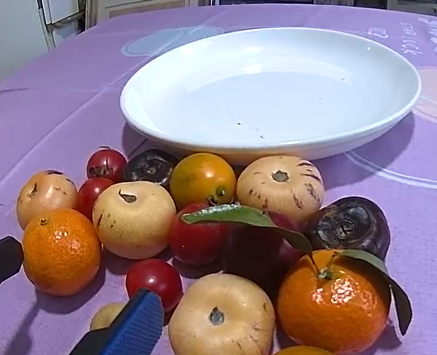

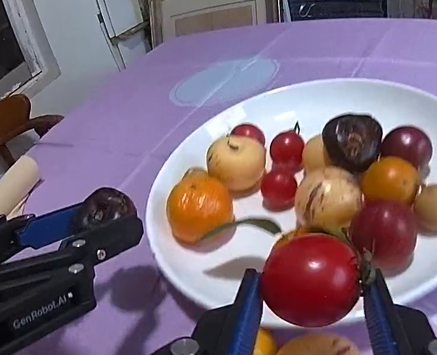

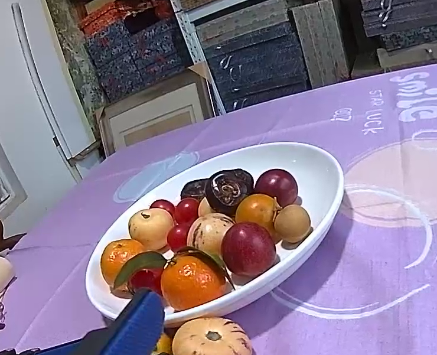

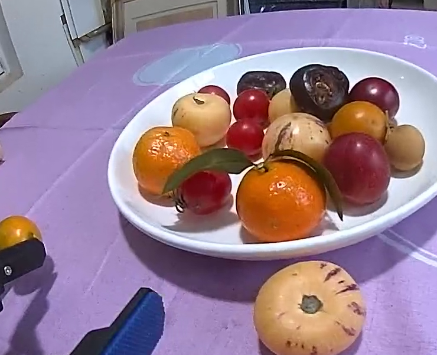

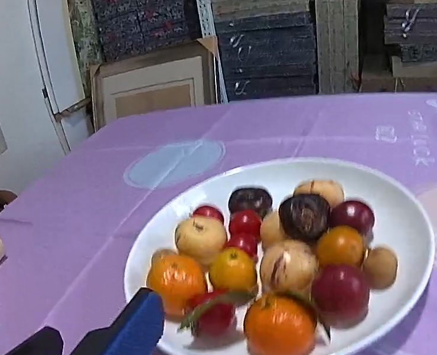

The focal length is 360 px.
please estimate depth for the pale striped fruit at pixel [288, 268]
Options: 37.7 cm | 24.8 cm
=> 24.8 cm
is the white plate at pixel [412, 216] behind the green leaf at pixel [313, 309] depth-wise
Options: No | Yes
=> Yes
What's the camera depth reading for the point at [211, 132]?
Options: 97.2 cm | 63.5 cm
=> 63.5 cm
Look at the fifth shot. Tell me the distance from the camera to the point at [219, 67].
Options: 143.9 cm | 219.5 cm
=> 143.9 cm
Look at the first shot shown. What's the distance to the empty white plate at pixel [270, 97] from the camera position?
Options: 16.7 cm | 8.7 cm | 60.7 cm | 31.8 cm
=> 31.8 cm
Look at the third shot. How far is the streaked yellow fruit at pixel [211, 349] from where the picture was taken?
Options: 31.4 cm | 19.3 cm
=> 19.3 cm
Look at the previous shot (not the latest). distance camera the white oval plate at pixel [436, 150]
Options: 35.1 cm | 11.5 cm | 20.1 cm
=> 20.1 cm
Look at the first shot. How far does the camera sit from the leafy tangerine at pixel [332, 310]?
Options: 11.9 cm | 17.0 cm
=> 11.9 cm
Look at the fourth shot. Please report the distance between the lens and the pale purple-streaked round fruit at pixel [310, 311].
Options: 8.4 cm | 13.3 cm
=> 13.3 cm
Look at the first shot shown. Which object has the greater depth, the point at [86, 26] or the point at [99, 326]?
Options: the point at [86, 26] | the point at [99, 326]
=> the point at [86, 26]
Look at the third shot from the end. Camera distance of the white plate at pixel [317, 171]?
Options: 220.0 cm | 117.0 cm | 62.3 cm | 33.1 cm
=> 33.1 cm
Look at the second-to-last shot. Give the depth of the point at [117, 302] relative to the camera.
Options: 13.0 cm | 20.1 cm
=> 20.1 cm
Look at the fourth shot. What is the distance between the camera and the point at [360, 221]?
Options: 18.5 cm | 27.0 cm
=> 18.5 cm
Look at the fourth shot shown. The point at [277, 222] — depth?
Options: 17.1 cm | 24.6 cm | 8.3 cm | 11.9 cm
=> 17.1 cm
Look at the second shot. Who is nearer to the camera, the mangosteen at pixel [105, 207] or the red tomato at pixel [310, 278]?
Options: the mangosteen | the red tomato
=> the red tomato
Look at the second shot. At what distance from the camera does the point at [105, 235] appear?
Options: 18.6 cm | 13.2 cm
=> 18.6 cm
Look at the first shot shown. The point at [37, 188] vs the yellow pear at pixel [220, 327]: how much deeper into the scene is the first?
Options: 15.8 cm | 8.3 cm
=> 8.3 cm
